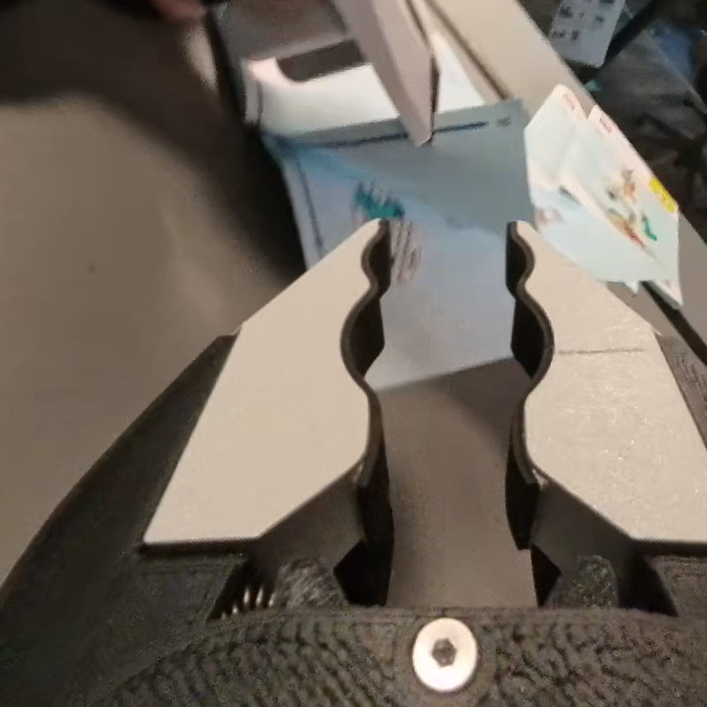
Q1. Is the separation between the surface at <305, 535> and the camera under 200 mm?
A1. Yes

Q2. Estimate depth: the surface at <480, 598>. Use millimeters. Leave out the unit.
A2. 187

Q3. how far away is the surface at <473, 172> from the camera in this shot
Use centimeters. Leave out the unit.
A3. 16.6

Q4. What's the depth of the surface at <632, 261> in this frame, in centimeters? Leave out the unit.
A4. 35.0

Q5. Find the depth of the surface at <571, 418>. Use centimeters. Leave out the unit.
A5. 7.7

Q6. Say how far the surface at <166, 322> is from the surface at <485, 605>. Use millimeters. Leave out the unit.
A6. 135

